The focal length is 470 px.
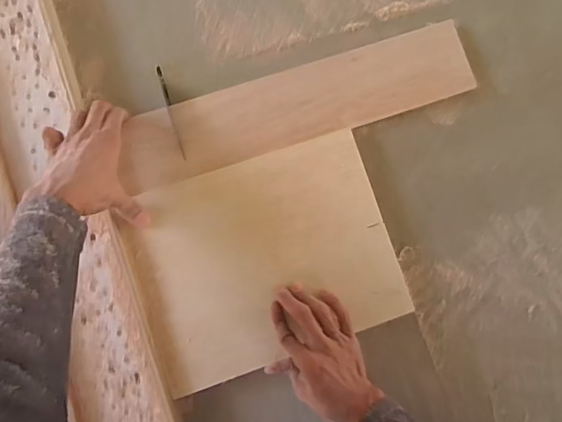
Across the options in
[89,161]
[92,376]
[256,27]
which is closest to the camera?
[89,161]

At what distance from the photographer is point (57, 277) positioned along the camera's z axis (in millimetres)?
440

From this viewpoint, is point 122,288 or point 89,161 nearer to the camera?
point 89,161

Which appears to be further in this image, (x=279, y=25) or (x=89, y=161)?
(x=279, y=25)

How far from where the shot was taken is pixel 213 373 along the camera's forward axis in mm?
577

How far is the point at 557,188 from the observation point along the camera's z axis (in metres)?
0.602

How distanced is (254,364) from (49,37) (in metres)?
0.477

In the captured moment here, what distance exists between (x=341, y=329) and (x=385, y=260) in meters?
0.103

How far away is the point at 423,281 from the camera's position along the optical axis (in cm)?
60.3

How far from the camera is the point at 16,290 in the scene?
0.408 meters

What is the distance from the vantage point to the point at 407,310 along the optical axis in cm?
57.5

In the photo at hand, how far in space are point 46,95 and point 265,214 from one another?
0.307m

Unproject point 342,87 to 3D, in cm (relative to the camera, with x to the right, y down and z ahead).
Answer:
(8.1, -16.0, 60.9)

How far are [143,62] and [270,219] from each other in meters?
0.264

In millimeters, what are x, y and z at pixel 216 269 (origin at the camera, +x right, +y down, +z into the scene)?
(-78, 72, 591)

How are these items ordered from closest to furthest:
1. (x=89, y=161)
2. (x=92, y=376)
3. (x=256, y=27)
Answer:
(x=89, y=161), (x=92, y=376), (x=256, y=27)

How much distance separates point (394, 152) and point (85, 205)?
1.239 ft

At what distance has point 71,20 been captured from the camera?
24.91 inches

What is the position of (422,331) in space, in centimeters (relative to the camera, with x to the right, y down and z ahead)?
(18.3, 15.6, 59.6)

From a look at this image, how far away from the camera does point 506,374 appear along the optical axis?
1.912 ft

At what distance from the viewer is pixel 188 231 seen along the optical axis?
1.949ft

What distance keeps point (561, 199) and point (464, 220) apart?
0.438 feet
